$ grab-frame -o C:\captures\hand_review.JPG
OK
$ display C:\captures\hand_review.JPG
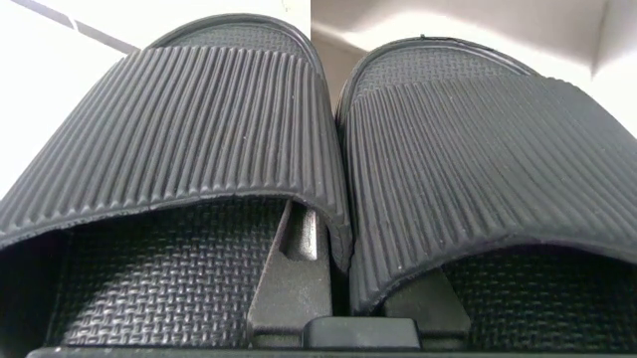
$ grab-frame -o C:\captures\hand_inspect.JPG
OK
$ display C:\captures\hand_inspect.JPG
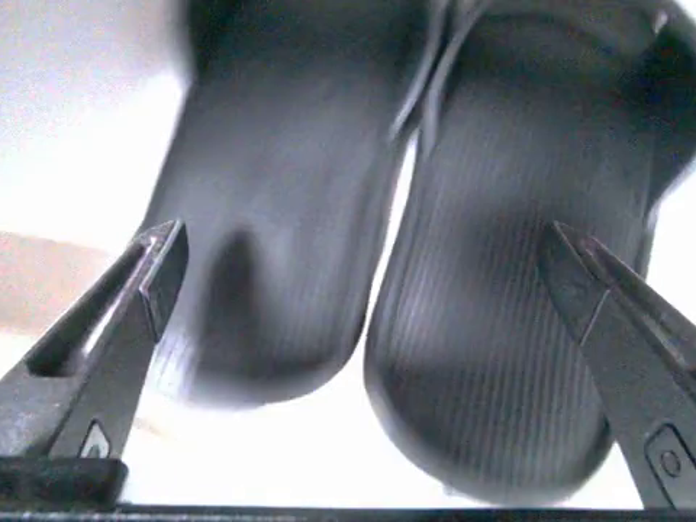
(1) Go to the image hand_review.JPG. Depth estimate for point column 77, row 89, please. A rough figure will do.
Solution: That's 1.12 metres.
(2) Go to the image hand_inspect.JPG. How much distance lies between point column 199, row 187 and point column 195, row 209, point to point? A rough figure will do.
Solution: They're about 0.01 metres apart.
